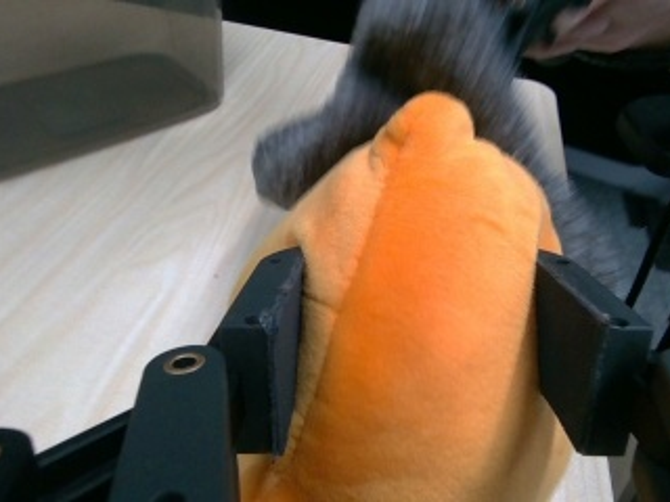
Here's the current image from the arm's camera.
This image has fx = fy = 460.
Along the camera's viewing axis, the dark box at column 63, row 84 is 28.4 centimetres out.
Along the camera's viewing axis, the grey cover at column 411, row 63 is 13.7 centimetres out.
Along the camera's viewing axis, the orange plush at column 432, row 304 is 8.2 centimetres out.
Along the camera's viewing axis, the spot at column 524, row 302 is 8.7 centimetres out.
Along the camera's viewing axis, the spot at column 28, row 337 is 22.5 centimetres out.
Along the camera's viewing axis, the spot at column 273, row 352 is 7.3 centimetres out.
